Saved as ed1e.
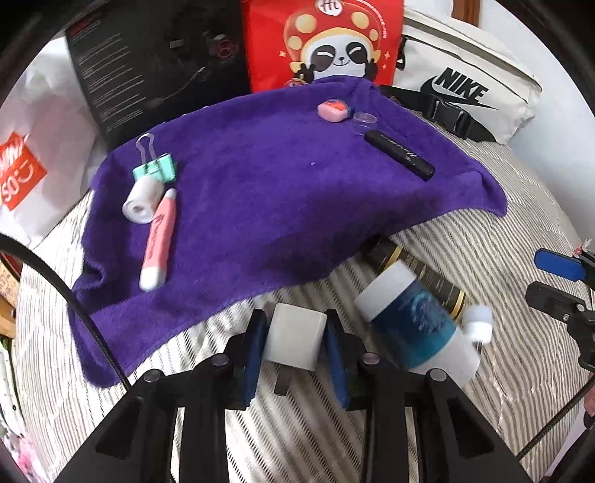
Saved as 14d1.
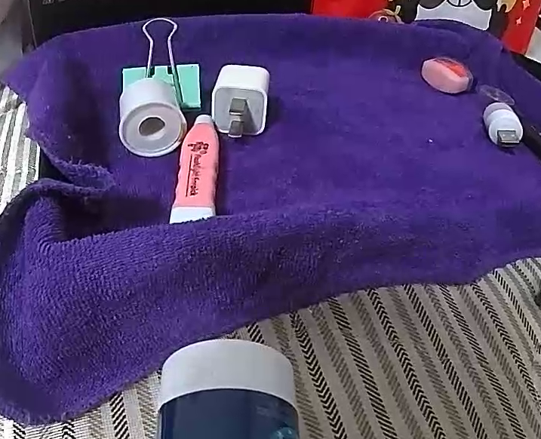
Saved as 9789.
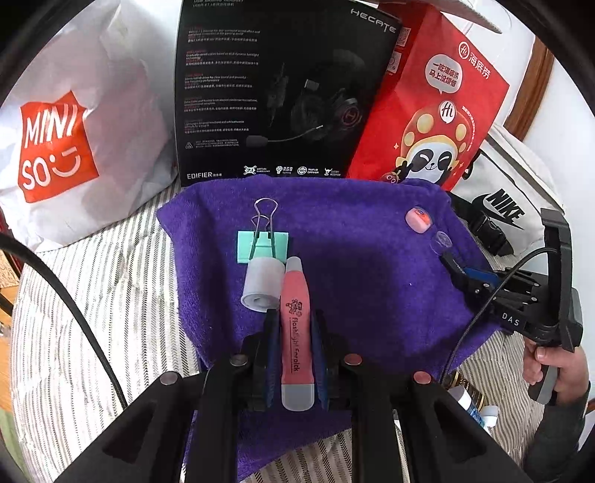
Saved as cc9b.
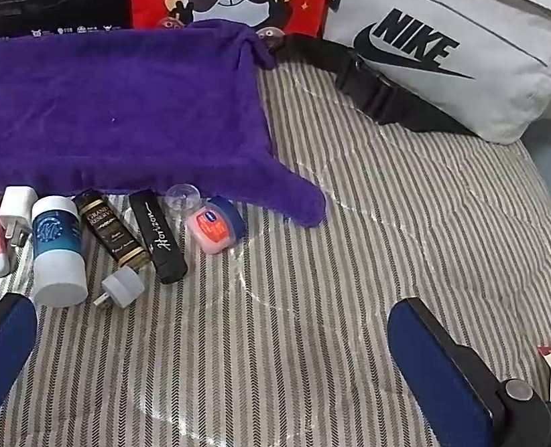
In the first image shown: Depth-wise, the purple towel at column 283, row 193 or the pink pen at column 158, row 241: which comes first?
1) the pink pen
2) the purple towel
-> 1
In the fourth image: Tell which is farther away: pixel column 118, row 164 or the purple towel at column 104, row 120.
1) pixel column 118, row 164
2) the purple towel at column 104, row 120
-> 2
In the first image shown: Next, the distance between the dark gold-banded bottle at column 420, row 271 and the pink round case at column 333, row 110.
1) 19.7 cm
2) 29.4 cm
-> 1
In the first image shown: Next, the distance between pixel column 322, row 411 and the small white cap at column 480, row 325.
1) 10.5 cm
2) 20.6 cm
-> 1
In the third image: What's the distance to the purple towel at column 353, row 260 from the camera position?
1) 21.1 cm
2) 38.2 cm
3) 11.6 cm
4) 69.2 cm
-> 1
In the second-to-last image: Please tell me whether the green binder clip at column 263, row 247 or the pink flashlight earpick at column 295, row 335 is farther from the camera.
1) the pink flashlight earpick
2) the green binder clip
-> 2
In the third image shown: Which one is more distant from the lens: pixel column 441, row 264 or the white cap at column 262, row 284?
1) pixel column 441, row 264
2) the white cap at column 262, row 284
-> 1
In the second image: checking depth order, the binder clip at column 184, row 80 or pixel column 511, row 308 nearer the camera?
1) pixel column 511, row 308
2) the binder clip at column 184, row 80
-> 1
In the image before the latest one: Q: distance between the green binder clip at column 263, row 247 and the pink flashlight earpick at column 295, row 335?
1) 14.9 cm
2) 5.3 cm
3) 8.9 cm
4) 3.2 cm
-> 3
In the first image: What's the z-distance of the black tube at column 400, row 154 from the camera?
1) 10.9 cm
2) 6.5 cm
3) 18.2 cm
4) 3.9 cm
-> 3
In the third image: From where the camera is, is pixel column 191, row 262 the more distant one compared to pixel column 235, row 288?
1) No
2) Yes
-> 1
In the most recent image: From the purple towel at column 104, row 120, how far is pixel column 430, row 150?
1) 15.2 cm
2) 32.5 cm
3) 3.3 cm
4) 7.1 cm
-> 2
